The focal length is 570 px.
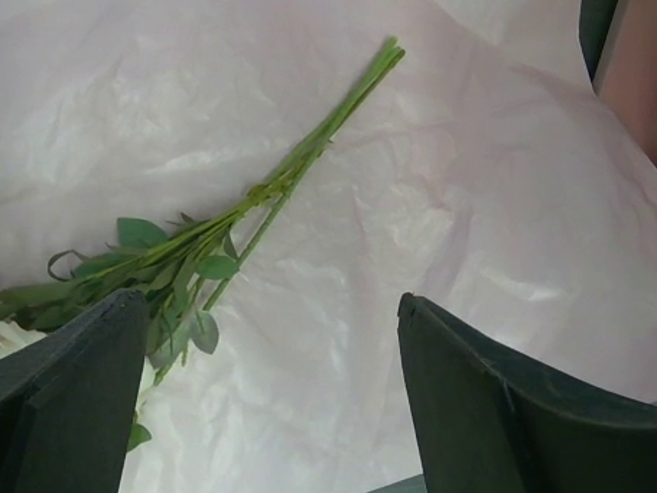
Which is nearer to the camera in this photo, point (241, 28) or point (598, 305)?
point (241, 28)

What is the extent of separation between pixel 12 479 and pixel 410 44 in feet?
1.54

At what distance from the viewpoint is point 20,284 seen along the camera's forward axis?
0.35 metres

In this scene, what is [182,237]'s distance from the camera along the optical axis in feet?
1.18

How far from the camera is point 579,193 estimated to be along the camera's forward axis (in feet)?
1.60

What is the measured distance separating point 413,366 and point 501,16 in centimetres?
45.9

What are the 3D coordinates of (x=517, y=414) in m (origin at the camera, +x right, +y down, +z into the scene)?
(0.026, 0.023, 0.081)

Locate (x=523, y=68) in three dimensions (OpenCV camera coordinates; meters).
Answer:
(0.174, -0.159, 0.517)

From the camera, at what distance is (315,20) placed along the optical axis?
1.461 ft

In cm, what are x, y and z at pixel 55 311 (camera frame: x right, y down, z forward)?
(-15.5, 3.7, 31.1)

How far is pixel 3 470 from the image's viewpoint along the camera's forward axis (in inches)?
2.76

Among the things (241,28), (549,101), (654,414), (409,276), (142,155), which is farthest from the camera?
(549,101)

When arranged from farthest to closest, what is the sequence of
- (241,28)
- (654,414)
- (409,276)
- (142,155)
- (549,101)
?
1. (549,101)
2. (409,276)
3. (241,28)
4. (142,155)
5. (654,414)

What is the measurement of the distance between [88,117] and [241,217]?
0.406 feet

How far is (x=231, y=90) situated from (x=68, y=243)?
0.16m

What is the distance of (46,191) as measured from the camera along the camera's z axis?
0.36 meters

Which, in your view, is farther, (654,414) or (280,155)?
(280,155)

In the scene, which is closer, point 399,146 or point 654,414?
point 654,414

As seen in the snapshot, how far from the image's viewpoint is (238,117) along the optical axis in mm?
413

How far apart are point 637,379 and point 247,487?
0.30 meters

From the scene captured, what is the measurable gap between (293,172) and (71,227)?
6.31 inches

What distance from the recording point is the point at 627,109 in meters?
0.54

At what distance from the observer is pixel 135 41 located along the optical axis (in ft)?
1.25
